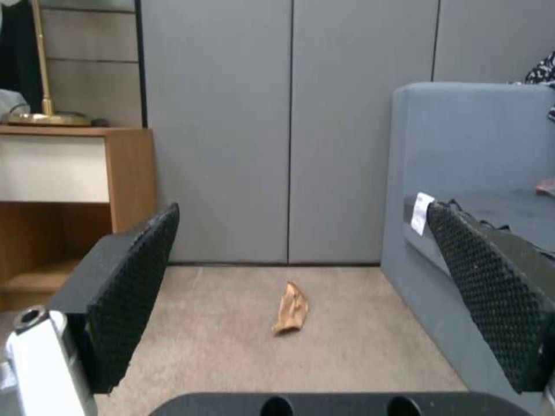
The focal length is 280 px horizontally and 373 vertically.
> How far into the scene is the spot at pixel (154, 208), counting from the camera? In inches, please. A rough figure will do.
approximately 44 inches
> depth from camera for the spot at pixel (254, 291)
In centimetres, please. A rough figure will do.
approximately 103 centimetres
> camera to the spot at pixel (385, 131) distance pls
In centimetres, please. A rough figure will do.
approximately 109 centimetres
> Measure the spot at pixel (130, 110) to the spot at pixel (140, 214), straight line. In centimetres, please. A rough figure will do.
approximately 31 centimetres
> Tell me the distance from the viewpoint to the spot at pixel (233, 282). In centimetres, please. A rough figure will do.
approximately 109 centimetres
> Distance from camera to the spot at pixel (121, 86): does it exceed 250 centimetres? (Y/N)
N
